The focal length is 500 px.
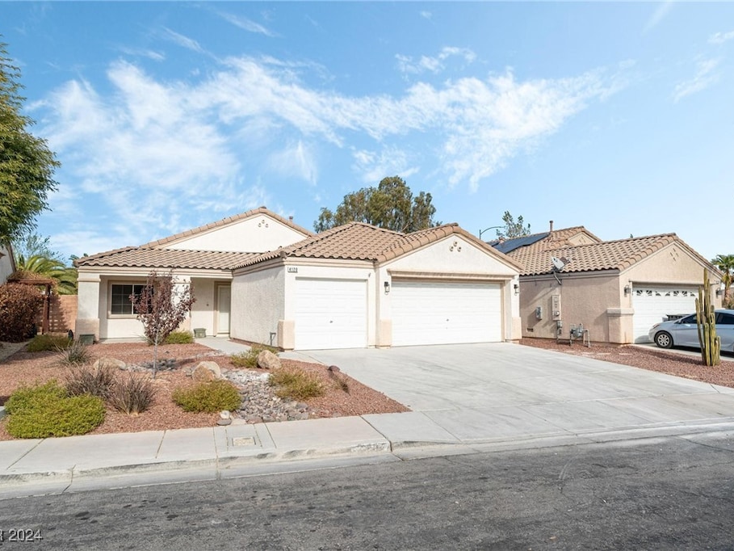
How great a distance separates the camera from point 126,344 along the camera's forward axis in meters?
18.3

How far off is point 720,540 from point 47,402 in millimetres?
8642

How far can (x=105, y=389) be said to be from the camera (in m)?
8.77

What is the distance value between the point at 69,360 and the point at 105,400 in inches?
181

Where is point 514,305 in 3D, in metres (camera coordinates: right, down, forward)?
(5.72, 1.17, 19.30)

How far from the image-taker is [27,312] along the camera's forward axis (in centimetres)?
2056

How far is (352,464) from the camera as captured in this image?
6.55 m

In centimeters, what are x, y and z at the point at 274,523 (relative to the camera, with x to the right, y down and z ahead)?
(-85, 227, 465)

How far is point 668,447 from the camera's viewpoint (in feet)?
24.1

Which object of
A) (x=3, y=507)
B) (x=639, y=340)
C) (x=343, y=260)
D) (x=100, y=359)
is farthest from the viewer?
(x=639, y=340)

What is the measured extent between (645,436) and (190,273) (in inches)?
683

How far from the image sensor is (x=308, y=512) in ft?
16.1

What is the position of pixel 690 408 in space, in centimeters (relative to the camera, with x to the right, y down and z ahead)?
(655, 268, 998)

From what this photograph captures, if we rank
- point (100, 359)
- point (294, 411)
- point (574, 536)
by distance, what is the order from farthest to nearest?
point (100, 359) > point (294, 411) > point (574, 536)

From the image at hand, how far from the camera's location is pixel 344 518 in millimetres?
4775

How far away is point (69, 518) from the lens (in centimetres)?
486

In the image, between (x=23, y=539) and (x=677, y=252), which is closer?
(x=23, y=539)

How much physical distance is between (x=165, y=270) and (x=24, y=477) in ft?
49.2

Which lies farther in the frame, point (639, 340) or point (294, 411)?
point (639, 340)

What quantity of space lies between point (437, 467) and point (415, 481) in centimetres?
64

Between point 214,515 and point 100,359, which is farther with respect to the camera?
point 100,359

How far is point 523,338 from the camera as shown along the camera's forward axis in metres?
22.6

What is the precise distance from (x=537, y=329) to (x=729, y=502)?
704 inches
